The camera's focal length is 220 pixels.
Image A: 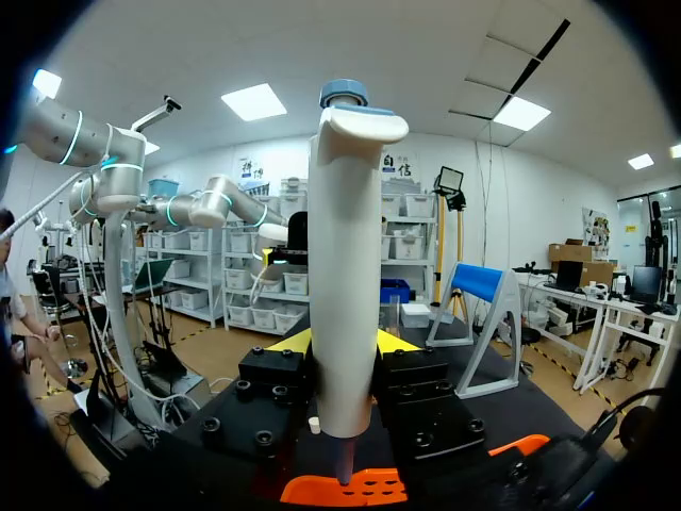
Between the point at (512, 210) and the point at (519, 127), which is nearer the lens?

point at (519, 127)

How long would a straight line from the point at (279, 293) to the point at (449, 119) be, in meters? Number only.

2.86

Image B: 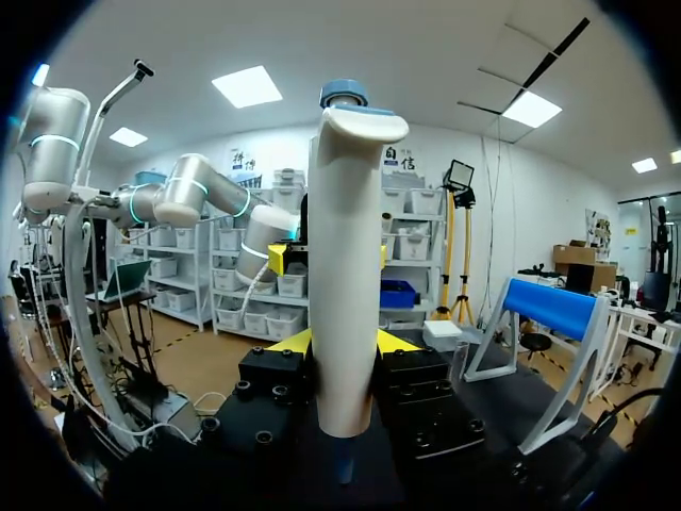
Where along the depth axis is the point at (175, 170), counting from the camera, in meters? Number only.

0.44

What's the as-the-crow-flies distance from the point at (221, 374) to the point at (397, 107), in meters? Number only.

3.13

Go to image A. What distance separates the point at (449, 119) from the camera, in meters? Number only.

2.16

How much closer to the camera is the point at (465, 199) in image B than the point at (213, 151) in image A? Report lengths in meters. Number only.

1.05

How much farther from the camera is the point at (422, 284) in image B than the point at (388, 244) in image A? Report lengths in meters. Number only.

0.35

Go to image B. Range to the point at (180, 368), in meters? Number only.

1.33

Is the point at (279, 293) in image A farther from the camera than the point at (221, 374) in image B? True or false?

True

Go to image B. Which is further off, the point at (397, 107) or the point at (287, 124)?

point at (287, 124)

